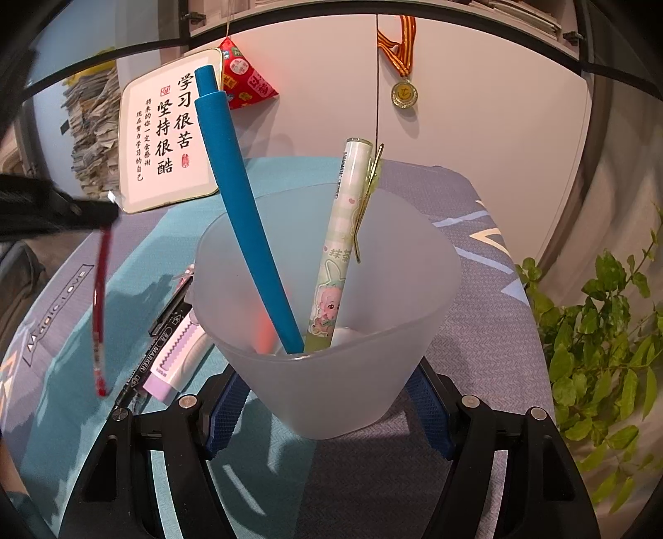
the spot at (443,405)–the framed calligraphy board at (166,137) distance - 41.7 cm
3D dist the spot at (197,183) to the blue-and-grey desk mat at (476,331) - 35.7 cm
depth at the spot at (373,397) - 8.2 cm
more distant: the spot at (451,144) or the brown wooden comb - Brown wooden comb not visible
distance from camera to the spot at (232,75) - 36.8 cm
